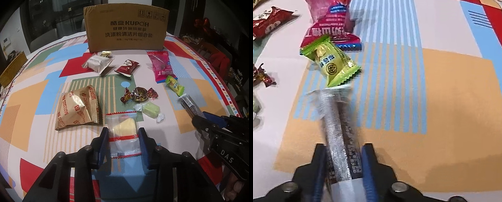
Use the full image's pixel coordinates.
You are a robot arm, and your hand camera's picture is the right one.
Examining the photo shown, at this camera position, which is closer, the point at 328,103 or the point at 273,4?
the point at 328,103

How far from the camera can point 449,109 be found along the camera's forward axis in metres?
0.152

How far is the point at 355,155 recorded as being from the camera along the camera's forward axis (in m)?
0.114

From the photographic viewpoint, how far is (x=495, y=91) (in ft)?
0.541

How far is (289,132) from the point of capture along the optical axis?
0.436ft

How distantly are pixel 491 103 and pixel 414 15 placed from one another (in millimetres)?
128

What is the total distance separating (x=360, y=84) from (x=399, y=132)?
1.97 inches

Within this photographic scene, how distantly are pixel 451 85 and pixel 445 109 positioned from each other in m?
0.025

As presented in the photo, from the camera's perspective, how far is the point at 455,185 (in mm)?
121

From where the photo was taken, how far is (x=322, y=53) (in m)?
0.152

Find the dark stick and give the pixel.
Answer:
[340, 148]

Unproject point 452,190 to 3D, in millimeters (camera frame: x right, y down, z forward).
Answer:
(53, 60, 119)

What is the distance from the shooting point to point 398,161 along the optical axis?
0.129 metres

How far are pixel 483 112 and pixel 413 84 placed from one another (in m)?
0.066

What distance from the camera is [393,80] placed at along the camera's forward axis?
0.533 feet

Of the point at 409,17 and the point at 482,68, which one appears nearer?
the point at 482,68

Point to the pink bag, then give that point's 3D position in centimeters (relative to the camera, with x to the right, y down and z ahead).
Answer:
(332, 12), at (-3.8, -8.0, 16.3)

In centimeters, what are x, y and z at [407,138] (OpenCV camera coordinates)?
(2.2, 2.6, 13.8)
